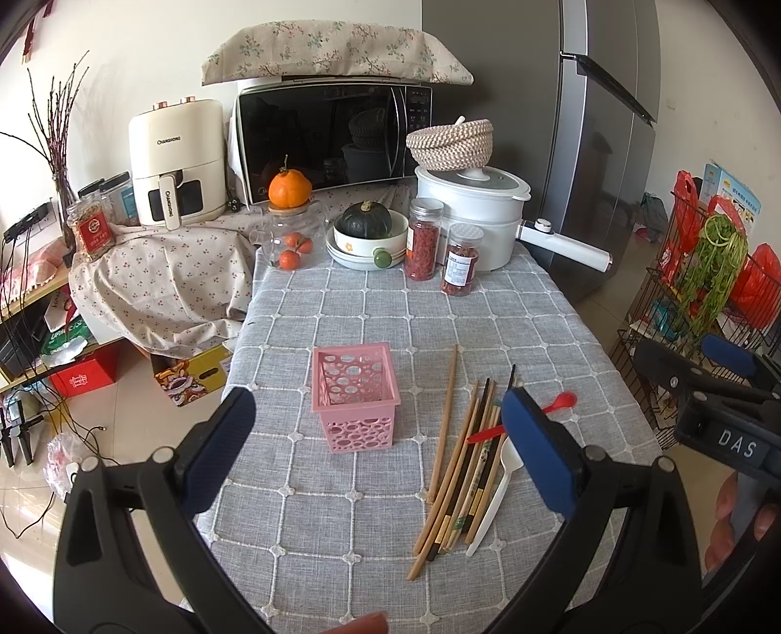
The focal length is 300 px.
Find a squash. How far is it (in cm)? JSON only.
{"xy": [367, 219], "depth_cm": 54.5}
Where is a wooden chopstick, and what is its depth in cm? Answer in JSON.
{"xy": [451, 384], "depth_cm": 37.1}
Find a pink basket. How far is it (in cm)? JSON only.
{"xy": [345, 414], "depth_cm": 25.2}
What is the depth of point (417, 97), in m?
0.572
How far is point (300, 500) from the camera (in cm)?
25.3
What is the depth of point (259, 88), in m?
0.425
